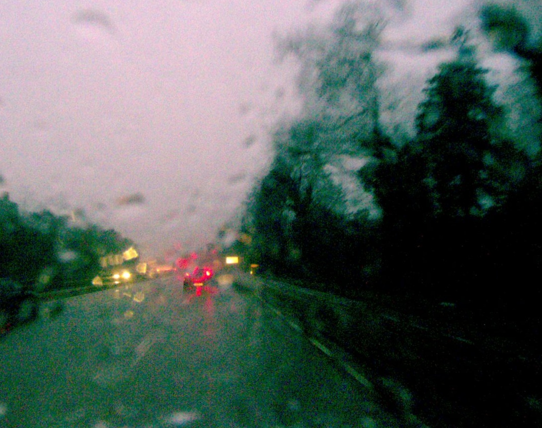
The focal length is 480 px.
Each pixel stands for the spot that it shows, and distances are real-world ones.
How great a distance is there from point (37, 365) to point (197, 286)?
61.2 feet

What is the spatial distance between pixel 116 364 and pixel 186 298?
741 inches

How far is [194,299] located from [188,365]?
19.0 meters

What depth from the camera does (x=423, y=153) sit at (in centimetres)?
3369

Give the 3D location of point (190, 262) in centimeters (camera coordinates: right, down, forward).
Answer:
(-449, 261, 2578)

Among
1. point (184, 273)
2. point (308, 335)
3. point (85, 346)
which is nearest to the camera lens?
point (85, 346)

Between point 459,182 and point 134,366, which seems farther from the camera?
point 459,182

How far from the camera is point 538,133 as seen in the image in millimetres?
29927

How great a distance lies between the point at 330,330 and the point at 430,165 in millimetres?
25361

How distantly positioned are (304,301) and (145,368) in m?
11.9

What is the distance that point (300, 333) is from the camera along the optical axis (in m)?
10.9

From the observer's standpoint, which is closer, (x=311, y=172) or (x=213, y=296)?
(x=213, y=296)

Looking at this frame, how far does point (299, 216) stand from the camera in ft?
208

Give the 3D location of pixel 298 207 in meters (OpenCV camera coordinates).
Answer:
(3.32, -0.78, 65.35)

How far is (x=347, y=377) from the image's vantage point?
21.7 ft

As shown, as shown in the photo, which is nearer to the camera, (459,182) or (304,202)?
(459,182)

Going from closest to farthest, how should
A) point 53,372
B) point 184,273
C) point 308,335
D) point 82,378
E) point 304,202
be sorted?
point 82,378
point 53,372
point 308,335
point 184,273
point 304,202

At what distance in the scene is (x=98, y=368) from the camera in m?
6.59

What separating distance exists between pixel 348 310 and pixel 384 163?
761 inches

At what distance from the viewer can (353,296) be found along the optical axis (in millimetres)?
24167

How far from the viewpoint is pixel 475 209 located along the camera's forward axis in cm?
3791

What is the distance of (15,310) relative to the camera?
1397 centimetres

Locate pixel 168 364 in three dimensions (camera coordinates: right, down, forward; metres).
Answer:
(-1.59, 2.27, 7.08)
